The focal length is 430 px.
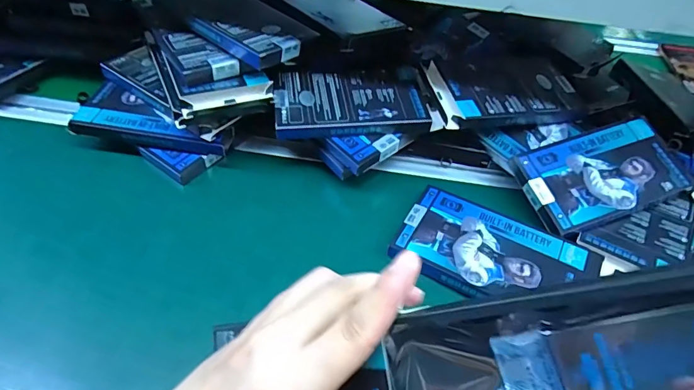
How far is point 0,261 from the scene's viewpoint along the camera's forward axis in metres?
0.413

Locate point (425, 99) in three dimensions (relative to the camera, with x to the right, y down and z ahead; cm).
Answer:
(8.8, -10.8, 48.3)

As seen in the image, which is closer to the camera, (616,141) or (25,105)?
(616,141)

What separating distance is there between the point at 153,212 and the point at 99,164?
0.093 metres

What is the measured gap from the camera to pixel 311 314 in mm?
201

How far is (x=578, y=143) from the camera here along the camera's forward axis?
463 millimetres

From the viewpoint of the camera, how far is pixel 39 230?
42.9cm

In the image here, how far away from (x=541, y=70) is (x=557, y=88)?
0.116 feet

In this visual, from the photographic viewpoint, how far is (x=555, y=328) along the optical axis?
172 millimetres

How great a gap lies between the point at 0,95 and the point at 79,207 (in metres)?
0.209

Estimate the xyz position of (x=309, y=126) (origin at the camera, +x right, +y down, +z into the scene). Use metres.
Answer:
(-0.038, -0.070, 0.440)

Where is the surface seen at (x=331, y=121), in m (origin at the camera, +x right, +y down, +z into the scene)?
(-0.016, -0.076, 0.444)

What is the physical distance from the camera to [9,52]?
0.538m

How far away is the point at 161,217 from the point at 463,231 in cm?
30.4

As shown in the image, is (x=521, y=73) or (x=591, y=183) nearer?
(x=591, y=183)

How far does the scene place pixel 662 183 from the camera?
44.5cm

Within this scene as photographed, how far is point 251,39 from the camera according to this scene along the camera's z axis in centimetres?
43.3

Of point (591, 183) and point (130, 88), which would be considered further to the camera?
point (130, 88)

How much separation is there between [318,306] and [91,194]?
35.1cm

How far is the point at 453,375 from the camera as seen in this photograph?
0.192 metres

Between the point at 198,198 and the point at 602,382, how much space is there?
1.305 feet
